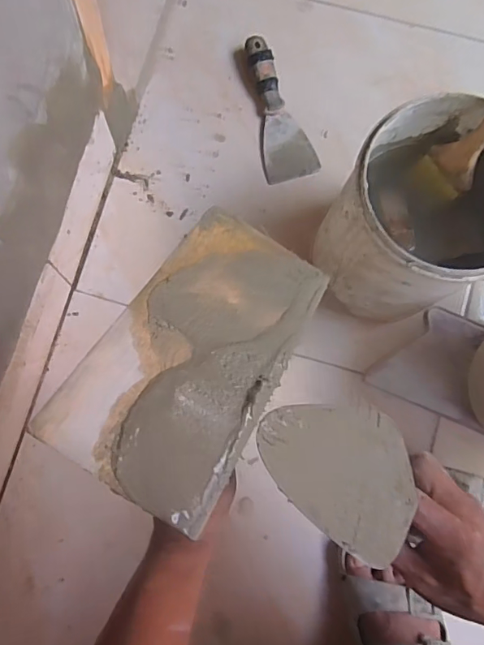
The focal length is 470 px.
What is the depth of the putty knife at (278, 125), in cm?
63.5
